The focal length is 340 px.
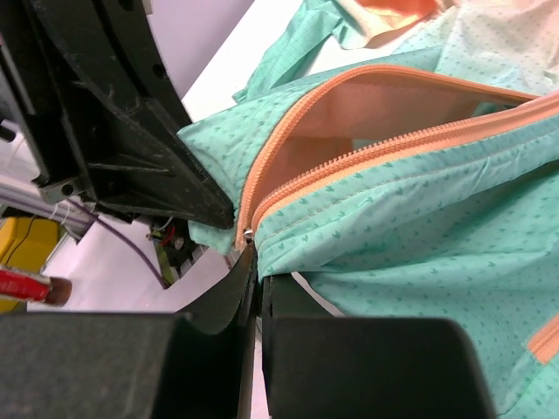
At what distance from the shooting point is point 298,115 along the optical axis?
138mm

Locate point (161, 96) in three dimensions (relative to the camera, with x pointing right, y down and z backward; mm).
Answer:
(-57, -57, -162)

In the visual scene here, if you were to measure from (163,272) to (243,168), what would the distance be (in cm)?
44.3

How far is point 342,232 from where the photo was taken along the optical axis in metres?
0.119

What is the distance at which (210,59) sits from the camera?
0.748 metres

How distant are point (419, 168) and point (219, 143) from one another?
8.4 centimetres

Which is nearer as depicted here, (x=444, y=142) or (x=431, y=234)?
(x=444, y=142)

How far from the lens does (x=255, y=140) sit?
143mm

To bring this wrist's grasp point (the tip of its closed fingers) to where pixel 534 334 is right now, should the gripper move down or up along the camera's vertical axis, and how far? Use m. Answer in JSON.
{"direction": "down", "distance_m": 0.056}

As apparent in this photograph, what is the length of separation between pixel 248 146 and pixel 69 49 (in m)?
0.082

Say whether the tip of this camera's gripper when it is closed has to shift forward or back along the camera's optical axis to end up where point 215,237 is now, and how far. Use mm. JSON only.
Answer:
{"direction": "forward", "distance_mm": 26}

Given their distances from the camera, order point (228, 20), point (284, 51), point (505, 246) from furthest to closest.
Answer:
point (228, 20)
point (284, 51)
point (505, 246)

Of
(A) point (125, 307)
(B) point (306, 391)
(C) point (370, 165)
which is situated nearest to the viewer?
(B) point (306, 391)

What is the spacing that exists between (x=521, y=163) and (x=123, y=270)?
0.636 meters

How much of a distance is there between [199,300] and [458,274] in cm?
13.1

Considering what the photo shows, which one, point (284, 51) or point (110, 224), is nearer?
point (284, 51)

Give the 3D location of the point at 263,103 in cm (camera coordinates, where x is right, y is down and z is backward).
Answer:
(-0.7, -4.8, -14.8)

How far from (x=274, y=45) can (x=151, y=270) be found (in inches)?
16.45

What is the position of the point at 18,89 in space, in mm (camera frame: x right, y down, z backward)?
(-114, -55, -148)

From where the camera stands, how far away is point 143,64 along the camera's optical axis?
0.526 ft

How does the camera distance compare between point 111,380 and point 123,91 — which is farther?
point 123,91

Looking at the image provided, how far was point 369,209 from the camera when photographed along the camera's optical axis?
4.76 inches

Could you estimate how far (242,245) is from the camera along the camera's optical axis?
0.146m

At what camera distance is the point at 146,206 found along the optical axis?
0.584 ft

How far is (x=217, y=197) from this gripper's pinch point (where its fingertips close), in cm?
3.3

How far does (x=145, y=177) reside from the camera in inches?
6.90

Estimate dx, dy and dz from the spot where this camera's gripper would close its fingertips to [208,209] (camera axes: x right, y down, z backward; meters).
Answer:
(-0.027, -0.019, -0.011)
